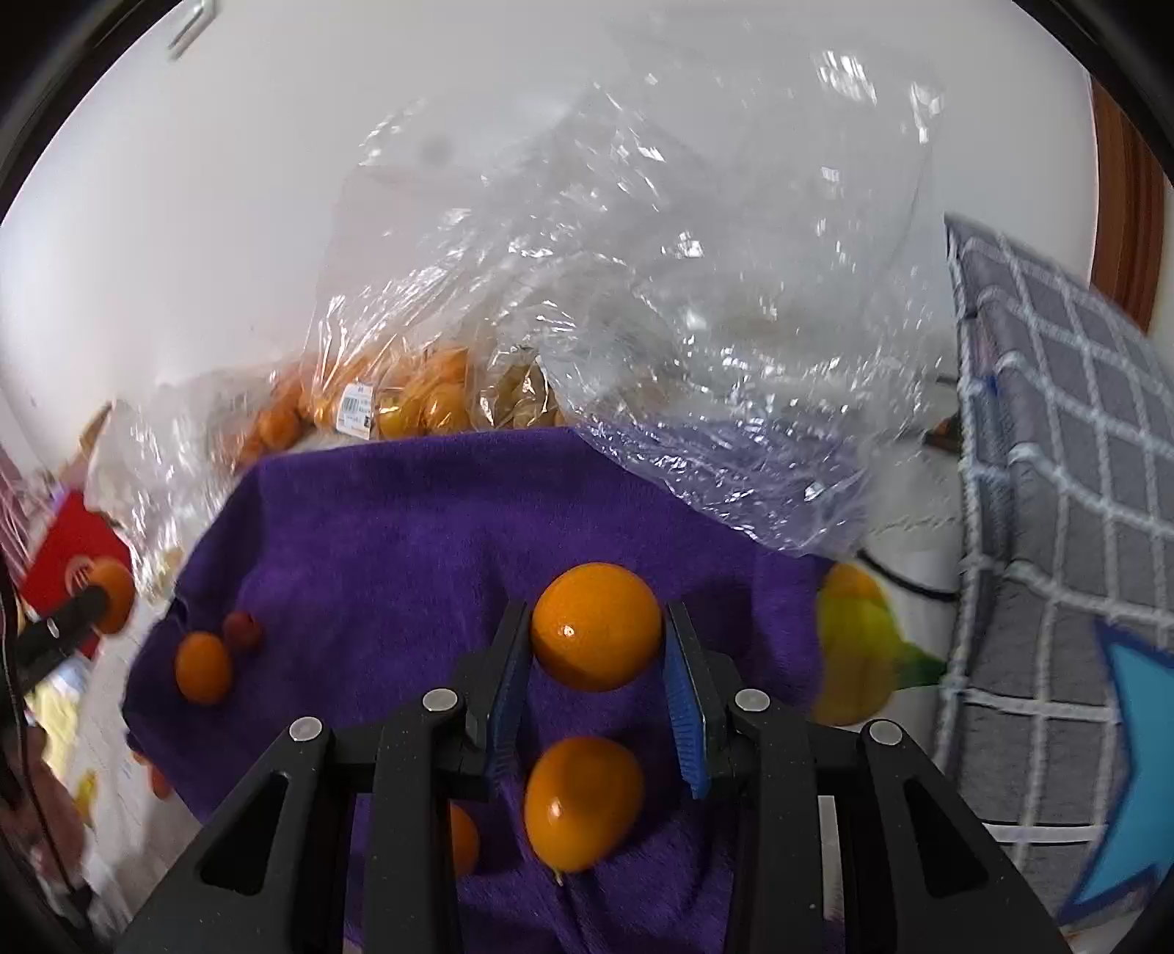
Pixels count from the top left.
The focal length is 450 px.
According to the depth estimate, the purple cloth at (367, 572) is 20.9 centimetres from the camera.
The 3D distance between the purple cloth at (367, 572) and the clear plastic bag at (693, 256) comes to 21.6 centimetres.
